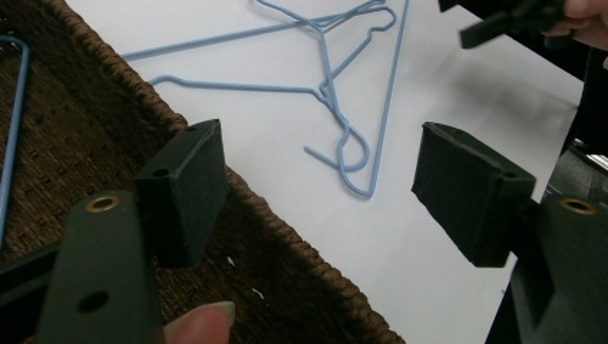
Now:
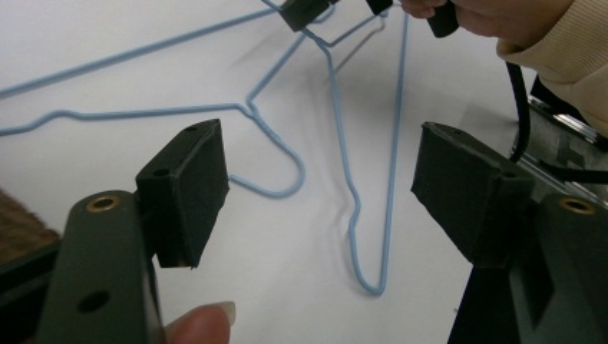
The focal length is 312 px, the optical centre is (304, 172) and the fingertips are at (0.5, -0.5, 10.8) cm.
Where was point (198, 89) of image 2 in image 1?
[279, 73]
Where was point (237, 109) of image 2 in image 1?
[311, 94]
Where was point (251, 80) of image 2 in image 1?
[324, 71]
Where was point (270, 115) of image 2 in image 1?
[340, 101]
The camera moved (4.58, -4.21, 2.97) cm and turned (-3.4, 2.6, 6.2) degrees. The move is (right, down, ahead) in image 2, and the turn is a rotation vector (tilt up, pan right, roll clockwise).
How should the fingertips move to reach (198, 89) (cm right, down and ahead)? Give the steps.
Same point in image 1: (279, 73)
Lens distortion: small
With the camera's turn undone = (279, 73) rotated by (3.4, -2.6, -6.2) degrees = (252, 56)
Disparity in x = 252 - 198 = 54 px
Pixels from centre = 252 - 304 = -52 px
Depth = (focal length · move right - pixels from centre · move ahead) / disparity = (312 · 4.58 - (-52) · 2.97) / 54 = (1428.96 - (-154.44)) / 54 = 1583.4 / 54 = 29.3 cm
Right of the camera = (x - centre x) · depth / focal length = (198 - 304) · 29.3 / 312 = -10.0 cm
Down from the camera = (y - centre y) · depth / focal length = (89 - 172) · 29.3 / 312 = -7.8 cm
From the fingertips = (right, down, depth) - fingertips = (-10.0, -7.8, 29.3) - (0.5, -0.5, 10.8) = (-10.5, -7.3, 18.5) cm
Between the fingers? no
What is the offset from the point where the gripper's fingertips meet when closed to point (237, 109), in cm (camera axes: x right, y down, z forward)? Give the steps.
Same point in image 1: (311, 94)
Lens distortion: small
With the camera's turn undone = (311, 94) rotated by (3.4, -2.6, -6.2) degrees = (287, 74)
Disparity in x = 287 - 237 = 50 px
Pixels from centre = 287 - 304 = -17 px
Depth = (focal length · move right - pixels from centre · move ahead) / disparity = (312 · 4.58 - (-17) · 2.97) / 50 = (1428.96 - (-50.49)) / 50 = 1479.45 / 50 = 29.6 cm
Right of the camera = (x - centre x) · depth / focal length = (237 - 304) · 29.6 / 312 = -6.4 cm
Down from the camera = (y - centre y) · depth / focal length = (109 - 172) · 29.6 / 312 = -6.0 cm
From the fingertips = (right, down, depth) - fingertips = (-6.4, -6.0, 29.6) - (0.5, -0.5, 10.8) = (-6.9, -5.5, 18.8) cm
Between the fingers? no
